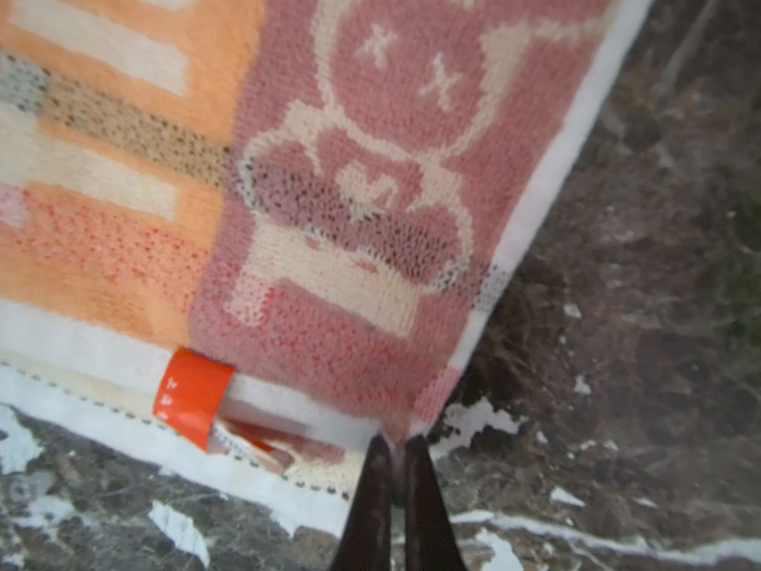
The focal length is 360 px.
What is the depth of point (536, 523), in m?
0.109
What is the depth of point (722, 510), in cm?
10.3
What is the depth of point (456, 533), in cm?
11.2
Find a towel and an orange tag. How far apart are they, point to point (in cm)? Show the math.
Towel: at (238, 145), depth: about 7.8 cm
Orange tag: at (196, 380), depth: about 8.7 cm
Offset across the image: about 5.3 cm
Depth offset = 8.7 - 7.8 = 0.9 cm
Distance = sqrt(offset across the image^2 + depth offset^2) = sqrt(5.3^2 + 0.9^2) = 5.4 cm
